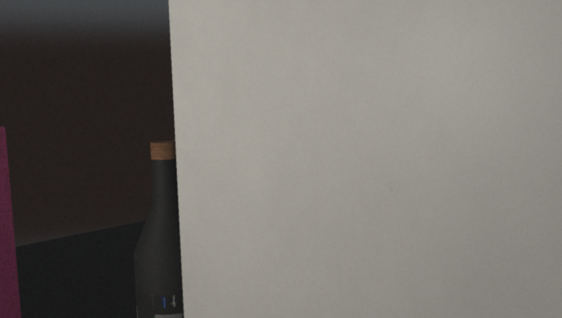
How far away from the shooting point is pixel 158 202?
0.568 metres

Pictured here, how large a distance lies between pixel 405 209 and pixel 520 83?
90 mm

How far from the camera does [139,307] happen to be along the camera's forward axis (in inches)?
22.52

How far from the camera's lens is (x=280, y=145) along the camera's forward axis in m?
0.373

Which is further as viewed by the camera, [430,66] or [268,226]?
[268,226]

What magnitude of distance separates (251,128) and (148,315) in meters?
0.272

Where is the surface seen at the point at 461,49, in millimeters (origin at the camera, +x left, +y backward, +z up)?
(-86, -266, 52)

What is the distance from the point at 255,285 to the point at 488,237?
19.5 cm

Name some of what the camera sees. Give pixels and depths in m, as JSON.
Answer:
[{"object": "bottle", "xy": [160, 242], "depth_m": 0.556}]

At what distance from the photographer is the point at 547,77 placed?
23.7 cm

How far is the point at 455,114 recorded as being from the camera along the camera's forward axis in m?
0.271

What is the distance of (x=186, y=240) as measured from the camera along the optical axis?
0.479 m

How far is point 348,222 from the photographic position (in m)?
0.332

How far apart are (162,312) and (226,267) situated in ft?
0.520

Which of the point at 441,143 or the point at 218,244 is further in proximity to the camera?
the point at 218,244

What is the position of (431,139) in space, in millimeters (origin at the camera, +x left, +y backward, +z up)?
(-76, -283, 10)

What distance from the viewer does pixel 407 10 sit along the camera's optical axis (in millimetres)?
286

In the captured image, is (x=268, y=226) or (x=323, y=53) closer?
(x=323, y=53)
